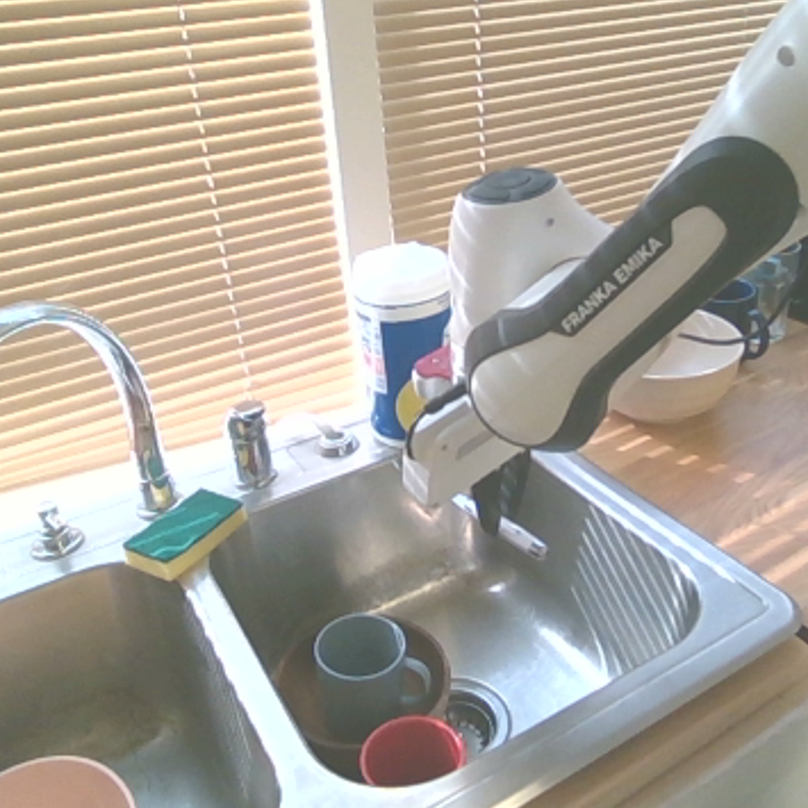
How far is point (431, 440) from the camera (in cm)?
68.6
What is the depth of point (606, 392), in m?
0.532
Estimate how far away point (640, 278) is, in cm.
48.0
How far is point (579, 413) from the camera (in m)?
0.537
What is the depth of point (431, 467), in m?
0.692
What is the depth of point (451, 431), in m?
0.688
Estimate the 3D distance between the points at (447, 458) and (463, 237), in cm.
17.8
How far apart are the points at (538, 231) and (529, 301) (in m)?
0.070
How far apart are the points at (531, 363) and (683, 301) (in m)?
0.104
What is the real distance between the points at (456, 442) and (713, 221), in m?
0.316
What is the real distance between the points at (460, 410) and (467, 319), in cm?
7.7
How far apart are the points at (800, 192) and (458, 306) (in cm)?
29.5
